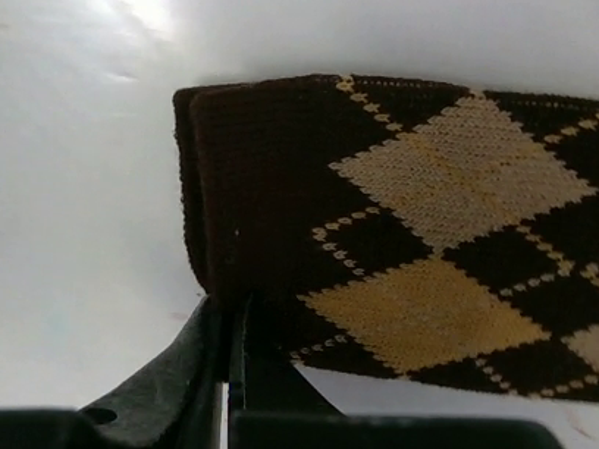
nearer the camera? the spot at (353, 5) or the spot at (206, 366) The spot at (206, 366).
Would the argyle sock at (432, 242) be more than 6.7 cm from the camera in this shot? Yes.
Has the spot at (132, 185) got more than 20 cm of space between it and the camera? No.
